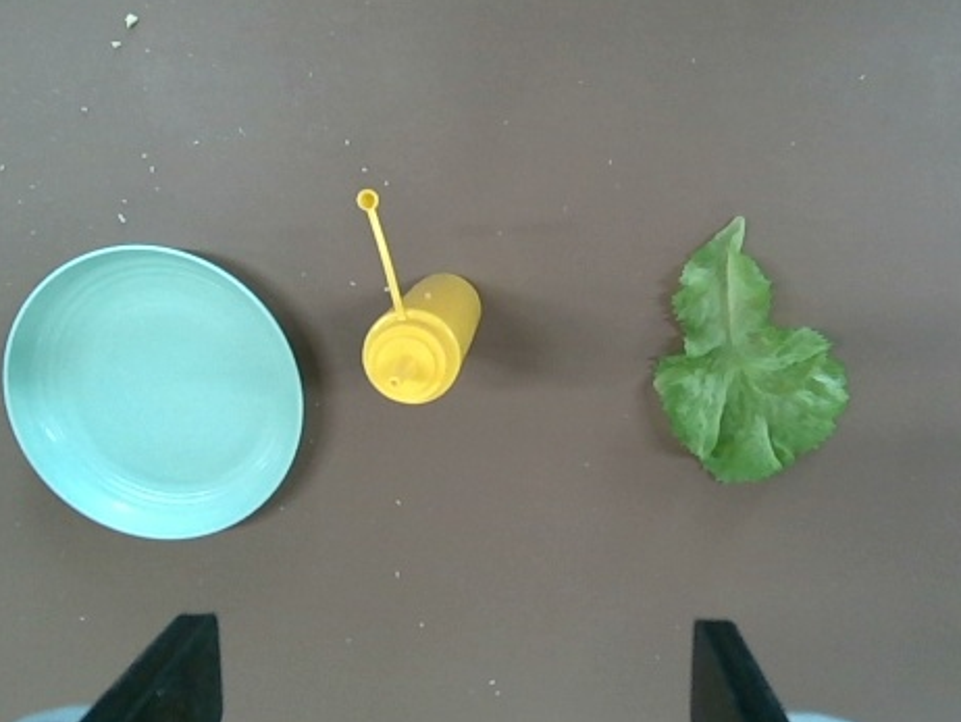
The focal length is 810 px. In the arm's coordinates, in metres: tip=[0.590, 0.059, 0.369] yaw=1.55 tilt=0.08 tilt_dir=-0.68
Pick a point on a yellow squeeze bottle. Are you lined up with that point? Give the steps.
Yellow squeeze bottle: at (419, 342)
Going straight down, the gripper lands at: (522, 335)
Offset right in the image ≈ -0.042 m
Offset up in the image ≈ 0.022 m
Image right, in the arm's axes = (cos(yaw), sin(yaw)) = (cos(1.55), sin(1.55)) = (0.021, 1.000)
Image up, in the arm's axes = (-sin(yaw), cos(yaw)) = (-1.000, 0.021)
Move = offset right * image right + offset up * image up = -0.042 * (0.021, 1.000) + 0.022 * (-1.000, 0.021) = (-0.023, -0.042) m
Goal = tip + move = (0.590, 0.059) + (-0.023, -0.042) = (0.567, 0.017) m
Length of the move = sqrt((-0.023)^2 + (-0.042)^2) = 0.048 m
Lined up (within 0.02 m)? 0.048 >= 0.02, so no
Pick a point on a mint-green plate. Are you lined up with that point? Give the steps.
Mint-green plate: at (152, 390)
Going straight down, the gripper lands at: (522, 335)
Offset right in the image ≈ -0.249 m
Offset up in the image ≈ -0.036 m
Image right, in the arm's axes = (cos(yaw), sin(yaw)) = (cos(1.55), sin(1.55)) = (0.021, 1.000)
Image up, in the arm's axes = (-sin(yaw), cos(yaw)) = (-1.000, 0.021)
Move = offset right * image right + offset up * image up = -0.249 * (0.021, 1.000) + (-0.036) * (-1.000, 0.021) = (0.031, -0.250) m
Goal = tip + move = (0.590, 0.059) + (0.031, -0.250) = (0.621, -0.191) m
Length of the move = sqrt(0.031^2 + (-0.250)^2) = 0.252 m
Lined up (within 0.02 m)? 0.252 >= 0.02, so no
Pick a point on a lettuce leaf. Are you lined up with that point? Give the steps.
Lettuce leaf: at (747, 365)
Going straight down, the gripper lands at: (522, 335)
Offset right in the image ≈ 0.145 m
Offset up in the image ≈ -0.019 m
Image right, in the arm's axes = (cos(yaw), sin(yaw)) = (cos(1.55), sin(1.55)) = (0.021, 1.000)
Image up, in the arm's axes = (-sin(yaw), cos(yaw)) = (-1.000, 0.021)
Move = offset right * image right + offset up * image up = 0.145 * (0.021, 1.000) + (-0.019) * (-1.000, 0.021) = (0.022, 0.145) m
Goal = tip + move = (0.590, 0.059) + (0.022, 0.145) = (0.612, 0.204) m
Length of the move = sqrt(0.022^2 + 0.145^2) = 0.147 m
Lined up (within 0.02 m)? 0.147 >= 0.02, so no
